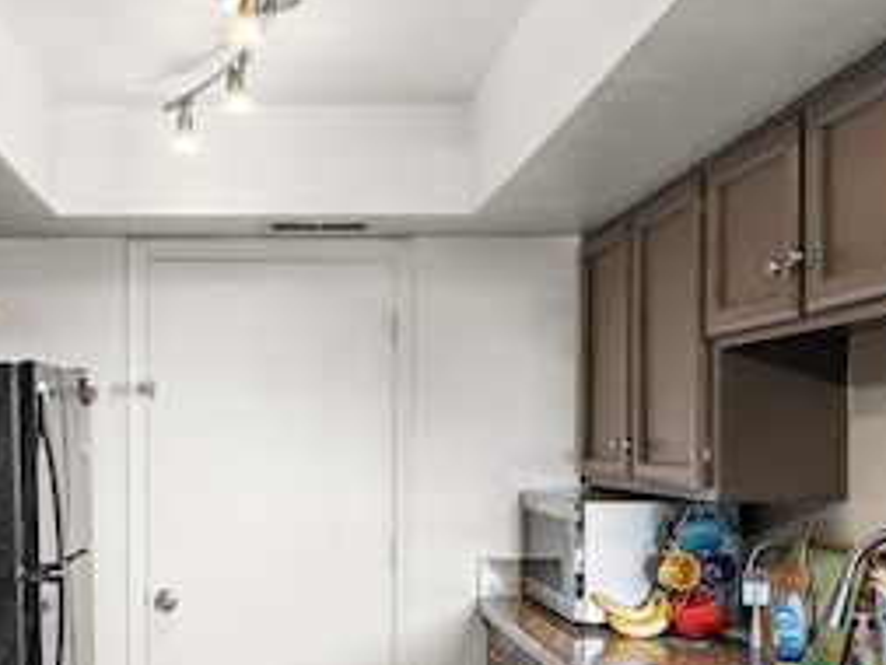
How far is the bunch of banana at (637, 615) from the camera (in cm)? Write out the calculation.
Endpoints: (594, 606), (672, 604)
True size ≈ 21.4 cm
Size in pixels = √((672 − 594)² + (606 − 604)²) = 78 px
Focal length ≈ 1180 px
Depth = focal length × true size / size in pixels = 1180 × 21.4 / 78 = 323.7 cm
